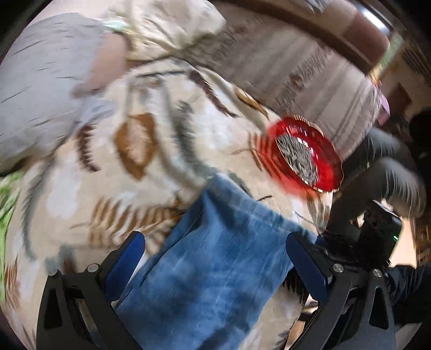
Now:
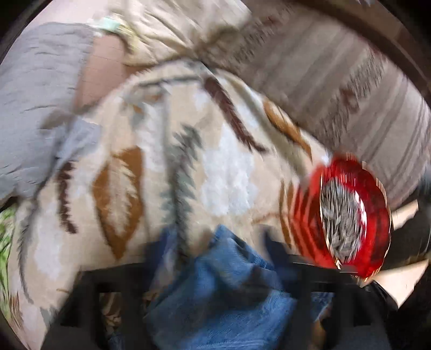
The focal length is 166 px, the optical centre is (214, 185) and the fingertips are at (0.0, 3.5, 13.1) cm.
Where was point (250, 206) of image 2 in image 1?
[229, 144]
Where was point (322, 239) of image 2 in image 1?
[283, 165]
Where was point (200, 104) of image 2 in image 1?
[188, 88]
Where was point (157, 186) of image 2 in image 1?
[167, 132]
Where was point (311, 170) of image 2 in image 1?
[269, 125]
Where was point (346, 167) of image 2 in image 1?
[295, 124]
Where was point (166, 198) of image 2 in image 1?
[174, 138]
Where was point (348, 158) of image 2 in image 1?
[297, 119]
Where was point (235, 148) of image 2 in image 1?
[216, 113]
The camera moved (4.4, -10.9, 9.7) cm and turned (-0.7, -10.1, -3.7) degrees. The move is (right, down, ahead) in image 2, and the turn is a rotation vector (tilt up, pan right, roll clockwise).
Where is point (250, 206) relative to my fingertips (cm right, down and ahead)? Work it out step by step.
Match in image 1: (229, 144)
Lens distortion: small
Without the rotation = (229, 144) rotated by (0.7, 10.1, 3.7) degrees = (262, 142)
Parallax in y = 142 − 206 = -64 px
Pixels from centre = 142 − 185 = -43 px
Depth = (focal length × move down − pixels from centre × move ahead) ÷ parallax = (166 × (-10.9) − (-43) × 9.7) ÷ (-64) = (-1809.4 − (-417.1)) ÷ (-64) = -1392.3 ÷ (-64) = 21.8 cm
Right of the camera = (x − centre x) × depth ÷ focal length = (250 − 214) × 21.8 ÷ 166 = 4.7 cm
Down from the camera = (y − centre y) × depth ÷ focal length = (206 − 185) × 21.8 ÷ 166 = 2.8 cm
Offset = (right, down, depth) − fingertips = (4.7, 2.8, 21.8) − (0.0, 3.5, 13.1) = (4.7, -0.7, 8.7) cm
Is that point where the fingertips would close? no
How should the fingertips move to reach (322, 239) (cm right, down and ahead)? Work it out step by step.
Match in image 1: (283, 165)
Lens distortion: too large to triangulate
Estimated depth ≈ 18.6 cm
Right of the camera ≈ 15.0 cm
Down from the camera ≈ 7.5 cm
Offset = (right, down, depth) − fingertips = (15.0, 7.5, 18.6) − (0.0, 3.5, 13.1) = (15.0, 4.0, 5.5) cm
Is that point where the fingertips would close? no
